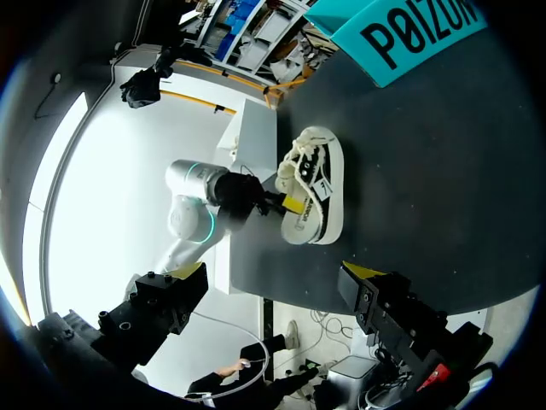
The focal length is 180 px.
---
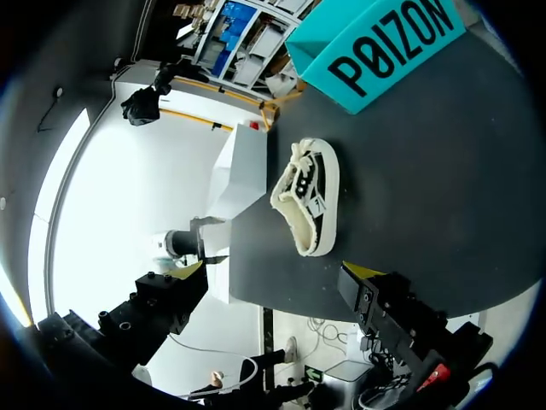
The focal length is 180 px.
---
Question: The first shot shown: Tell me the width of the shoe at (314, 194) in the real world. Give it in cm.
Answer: Probably around 13.4 centimetres.

